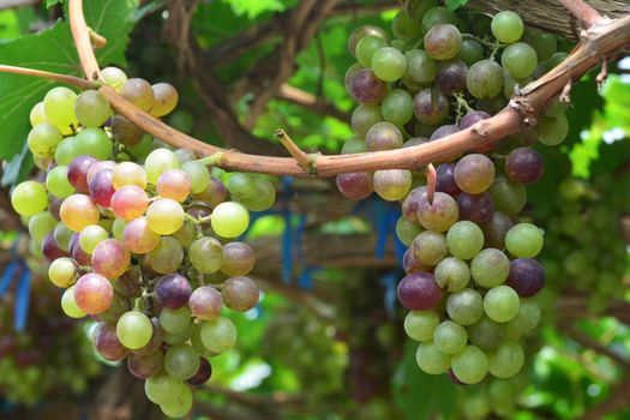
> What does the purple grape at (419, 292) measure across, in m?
0.018m
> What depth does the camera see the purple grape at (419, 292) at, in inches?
24.7in
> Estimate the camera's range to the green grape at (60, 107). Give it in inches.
27.1in
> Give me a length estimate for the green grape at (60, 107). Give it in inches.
0.8in
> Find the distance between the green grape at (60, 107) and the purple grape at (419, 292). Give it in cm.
19.6cm
